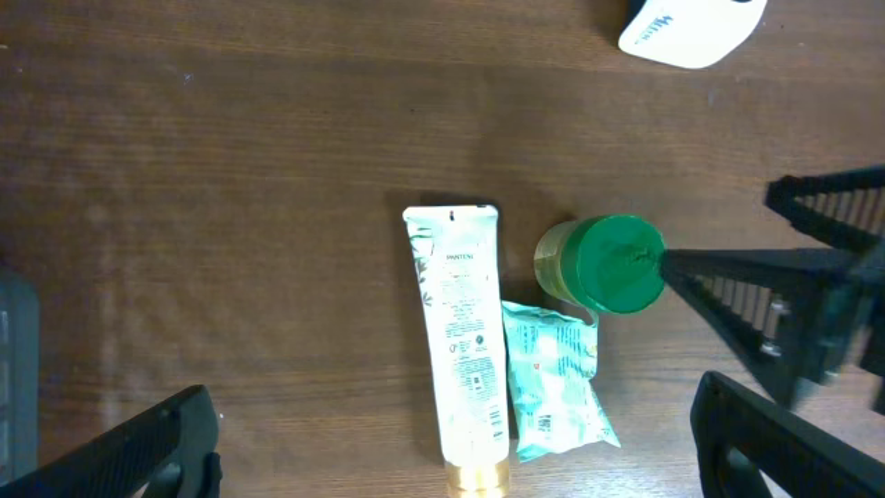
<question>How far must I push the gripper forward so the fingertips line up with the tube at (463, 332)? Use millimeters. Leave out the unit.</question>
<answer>197</answer>
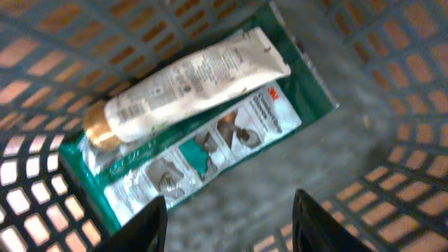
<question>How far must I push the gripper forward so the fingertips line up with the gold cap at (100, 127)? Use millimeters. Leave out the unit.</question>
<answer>132</answer>
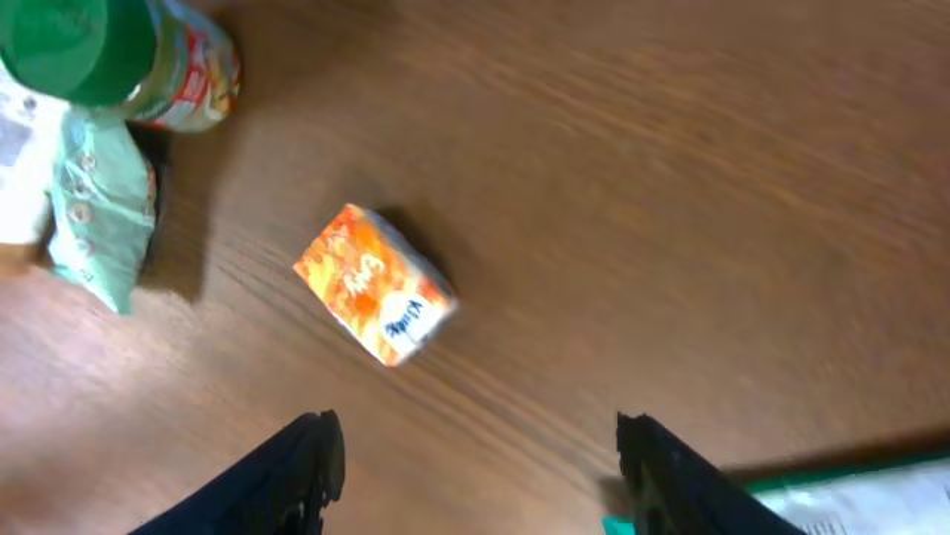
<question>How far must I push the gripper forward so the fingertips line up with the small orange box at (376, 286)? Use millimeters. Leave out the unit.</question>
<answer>144</answer>
